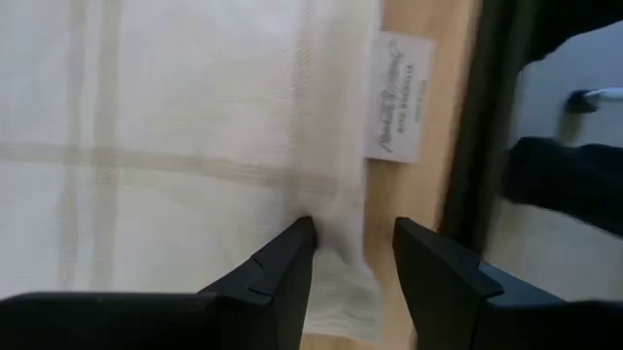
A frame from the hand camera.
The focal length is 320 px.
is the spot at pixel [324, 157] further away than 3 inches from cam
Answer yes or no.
yes

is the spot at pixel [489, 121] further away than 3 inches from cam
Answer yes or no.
yes

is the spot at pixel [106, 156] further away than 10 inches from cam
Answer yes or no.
no

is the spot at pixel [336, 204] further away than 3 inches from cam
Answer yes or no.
yes

